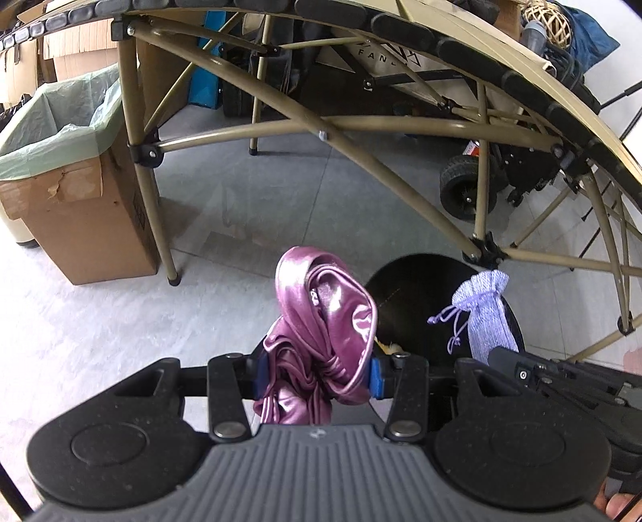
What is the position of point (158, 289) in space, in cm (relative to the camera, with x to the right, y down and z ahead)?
(-30.6, 4.2, 51.1)

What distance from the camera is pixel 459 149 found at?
40.60 inches

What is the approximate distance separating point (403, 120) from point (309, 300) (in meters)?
0.170

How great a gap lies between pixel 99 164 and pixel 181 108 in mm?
727

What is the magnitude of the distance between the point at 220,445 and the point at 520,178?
1.086 meters

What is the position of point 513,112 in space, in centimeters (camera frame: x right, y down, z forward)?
(46.9, -37.5, 53.8)

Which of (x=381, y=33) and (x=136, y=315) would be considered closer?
(x=381, y=33)

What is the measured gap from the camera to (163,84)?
2.153 feet

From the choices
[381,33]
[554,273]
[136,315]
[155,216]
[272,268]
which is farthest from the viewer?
[554,273]

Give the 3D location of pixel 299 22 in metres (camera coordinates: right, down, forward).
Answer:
(-0.045, -0.543, 0.498)

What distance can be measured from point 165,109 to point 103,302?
38.7cm

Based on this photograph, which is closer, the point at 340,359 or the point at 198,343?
the point at 340,359

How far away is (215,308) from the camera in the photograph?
0.520m

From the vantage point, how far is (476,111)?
0.511 metres

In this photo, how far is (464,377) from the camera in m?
0.080

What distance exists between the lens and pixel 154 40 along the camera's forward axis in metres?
0.158

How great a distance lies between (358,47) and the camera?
0.559m

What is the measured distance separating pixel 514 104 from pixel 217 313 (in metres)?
0.807

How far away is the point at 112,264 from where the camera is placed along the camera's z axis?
17.87 inches

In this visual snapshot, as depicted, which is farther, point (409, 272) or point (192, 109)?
point (192, 109)

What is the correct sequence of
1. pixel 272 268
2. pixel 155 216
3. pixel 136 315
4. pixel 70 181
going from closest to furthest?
1. pixel 70 181
2. pixel 155 216
3. pixel 136 315
4. pixel 272 268

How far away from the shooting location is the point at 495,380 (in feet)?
0.258

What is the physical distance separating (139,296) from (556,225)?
4.723ft
